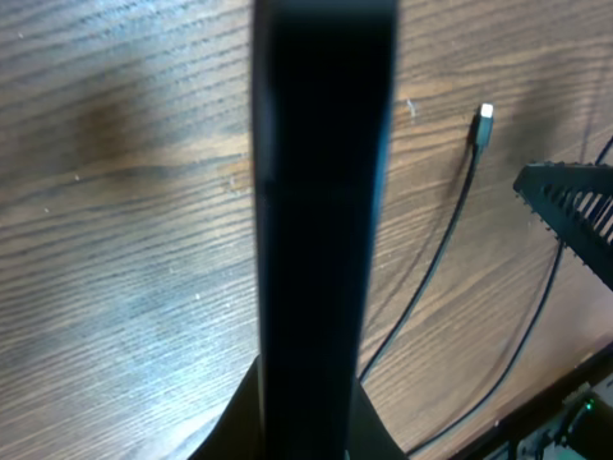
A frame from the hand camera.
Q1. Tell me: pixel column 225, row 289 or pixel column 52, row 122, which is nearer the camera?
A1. Pixel column 52, row 122.

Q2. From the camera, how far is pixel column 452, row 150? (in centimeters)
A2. 29.0 cm.

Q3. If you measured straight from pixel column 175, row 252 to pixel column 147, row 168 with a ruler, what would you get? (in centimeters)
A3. 4.6 cm.

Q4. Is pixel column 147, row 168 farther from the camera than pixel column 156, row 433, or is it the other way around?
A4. Pixel column 156, row 433.

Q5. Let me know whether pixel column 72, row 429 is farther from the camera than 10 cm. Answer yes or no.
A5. Yes.

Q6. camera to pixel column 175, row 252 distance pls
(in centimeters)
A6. 21.5 cm.

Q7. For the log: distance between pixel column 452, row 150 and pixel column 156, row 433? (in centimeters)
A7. 26.5 cm.

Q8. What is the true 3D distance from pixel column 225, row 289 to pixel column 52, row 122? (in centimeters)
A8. 12.0 cm.

